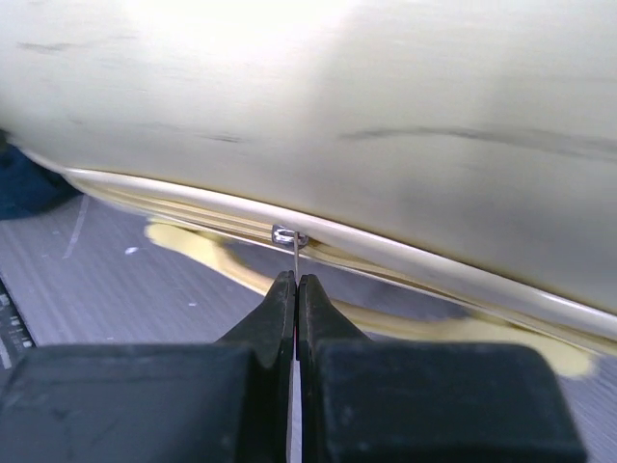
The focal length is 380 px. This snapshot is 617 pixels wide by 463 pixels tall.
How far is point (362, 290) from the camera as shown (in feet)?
0.826

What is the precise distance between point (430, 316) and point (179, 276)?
18.8 centimetres

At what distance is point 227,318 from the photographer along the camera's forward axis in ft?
0.903

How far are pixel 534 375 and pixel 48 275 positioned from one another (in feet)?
1.301

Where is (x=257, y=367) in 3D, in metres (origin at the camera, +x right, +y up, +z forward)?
(-0.005, -0.014, 0.040)

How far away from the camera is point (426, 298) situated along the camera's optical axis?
0.240 metres

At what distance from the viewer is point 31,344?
0.323 meters

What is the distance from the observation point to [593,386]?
20.0 centimetres

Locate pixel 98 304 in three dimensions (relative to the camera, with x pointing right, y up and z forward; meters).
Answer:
(-0.171, -0.057, 0.314)

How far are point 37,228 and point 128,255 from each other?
11.8 centimetres

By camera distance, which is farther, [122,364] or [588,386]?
[588,386]

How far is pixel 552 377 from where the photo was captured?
0.034 meters

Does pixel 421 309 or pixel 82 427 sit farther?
pixel 421 309

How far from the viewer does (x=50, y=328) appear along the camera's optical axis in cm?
32.2

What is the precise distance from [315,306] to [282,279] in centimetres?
3.0

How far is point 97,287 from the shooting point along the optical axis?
31.8 cm

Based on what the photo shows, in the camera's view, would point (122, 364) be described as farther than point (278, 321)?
No
